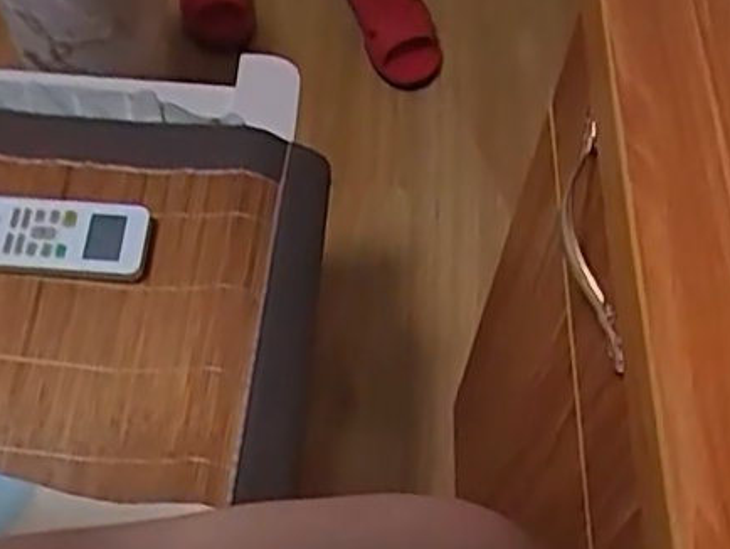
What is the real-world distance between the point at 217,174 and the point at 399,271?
405 mm

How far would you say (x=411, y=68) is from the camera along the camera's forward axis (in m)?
1.29

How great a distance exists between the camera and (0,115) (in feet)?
2.36

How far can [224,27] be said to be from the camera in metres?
1.22

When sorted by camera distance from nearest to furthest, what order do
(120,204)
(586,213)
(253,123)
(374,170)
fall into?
(586,213) → (120,204) → (253,123) → (374,170)

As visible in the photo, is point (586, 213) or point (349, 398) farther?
point (349, 398)

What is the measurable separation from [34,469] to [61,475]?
1.9 centimetres

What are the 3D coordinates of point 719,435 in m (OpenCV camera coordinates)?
(0.098, 0.045, 0.267)

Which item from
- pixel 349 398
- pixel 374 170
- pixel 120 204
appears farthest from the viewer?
pixel 374 170

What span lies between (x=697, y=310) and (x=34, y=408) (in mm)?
459

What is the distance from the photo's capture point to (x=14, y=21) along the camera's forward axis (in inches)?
36.62

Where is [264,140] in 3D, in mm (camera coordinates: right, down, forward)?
(-74, -98, 700)

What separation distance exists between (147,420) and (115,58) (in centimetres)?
46.8

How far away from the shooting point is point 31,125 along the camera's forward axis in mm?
713

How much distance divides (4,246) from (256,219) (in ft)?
0.57

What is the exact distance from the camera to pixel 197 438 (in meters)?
0.60

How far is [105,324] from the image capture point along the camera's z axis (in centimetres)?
63.7

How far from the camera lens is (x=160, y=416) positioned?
0.61 meters

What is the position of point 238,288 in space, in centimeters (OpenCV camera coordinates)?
(-8.4, 0.9, 62.8)

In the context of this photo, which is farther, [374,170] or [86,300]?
[374,170]

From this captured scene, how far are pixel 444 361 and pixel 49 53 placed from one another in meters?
0.51

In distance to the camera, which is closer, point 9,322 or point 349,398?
point 9,322

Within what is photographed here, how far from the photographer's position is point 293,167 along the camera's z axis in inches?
27.61
